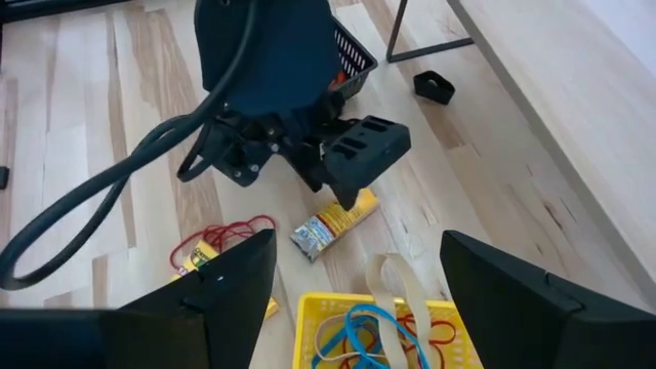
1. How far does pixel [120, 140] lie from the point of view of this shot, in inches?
15.3
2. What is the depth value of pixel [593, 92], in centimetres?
24.9
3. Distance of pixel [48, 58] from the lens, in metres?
0.437
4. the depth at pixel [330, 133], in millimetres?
246
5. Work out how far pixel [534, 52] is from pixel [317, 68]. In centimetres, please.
20.4
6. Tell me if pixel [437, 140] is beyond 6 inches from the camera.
Yes
